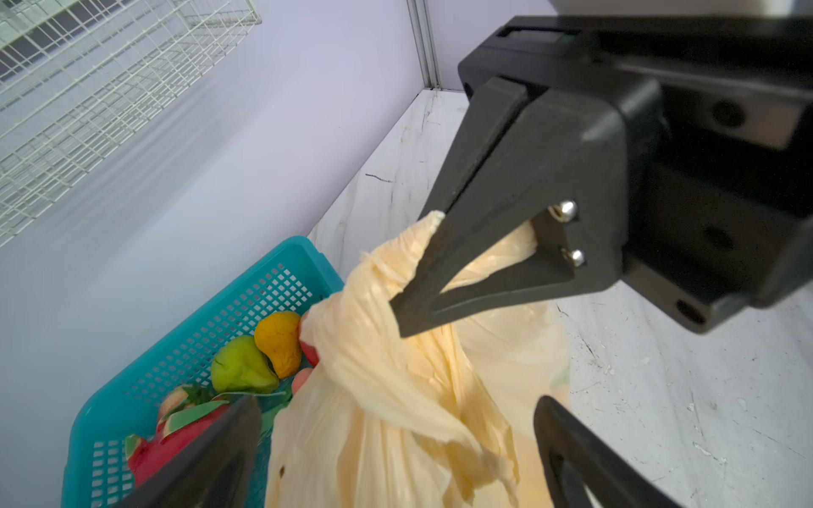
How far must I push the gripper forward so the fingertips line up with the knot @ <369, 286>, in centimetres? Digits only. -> 1
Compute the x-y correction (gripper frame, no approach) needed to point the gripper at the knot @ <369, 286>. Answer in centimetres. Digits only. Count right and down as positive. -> [-1, -4]
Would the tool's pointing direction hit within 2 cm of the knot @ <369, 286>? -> No
